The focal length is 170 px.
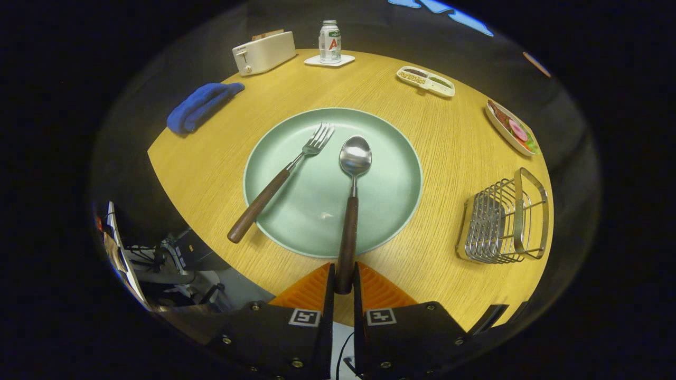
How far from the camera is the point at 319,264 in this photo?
172 mm

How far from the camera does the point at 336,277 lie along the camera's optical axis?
124 mm

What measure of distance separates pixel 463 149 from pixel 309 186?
25.9 centimetres

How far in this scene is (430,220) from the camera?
188 millimetres

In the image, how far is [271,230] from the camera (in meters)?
0.166

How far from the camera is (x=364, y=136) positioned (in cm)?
22.6

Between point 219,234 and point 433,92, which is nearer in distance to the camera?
point 219,234

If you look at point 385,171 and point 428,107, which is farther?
point 428,107

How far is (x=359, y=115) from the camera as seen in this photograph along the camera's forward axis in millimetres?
221

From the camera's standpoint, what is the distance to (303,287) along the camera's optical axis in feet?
0.328

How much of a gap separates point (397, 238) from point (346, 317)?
12.0 cm

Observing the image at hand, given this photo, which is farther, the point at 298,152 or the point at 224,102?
the point at 224,102

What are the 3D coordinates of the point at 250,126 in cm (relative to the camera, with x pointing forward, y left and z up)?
(25.3, 16.4, 14.3)

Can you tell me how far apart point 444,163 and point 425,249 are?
5.71 inches

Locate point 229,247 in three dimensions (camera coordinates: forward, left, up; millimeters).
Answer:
(175, 141, -72)

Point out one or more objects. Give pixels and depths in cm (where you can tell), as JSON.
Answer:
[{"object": "silver wire cutlery holder", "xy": [501, 218]}, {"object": "white divided snack tray", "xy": [425, 81], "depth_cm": 30.4}, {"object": "cream toaster", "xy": [264, 51]}, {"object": "round light wooden table", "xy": [448, 137], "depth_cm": 24.2}, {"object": "white coaster", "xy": [345, 60]}, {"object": "round pale green plate", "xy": [391, 211], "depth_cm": 18.2}]

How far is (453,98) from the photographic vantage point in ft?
1.006

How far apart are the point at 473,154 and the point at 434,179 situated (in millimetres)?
117
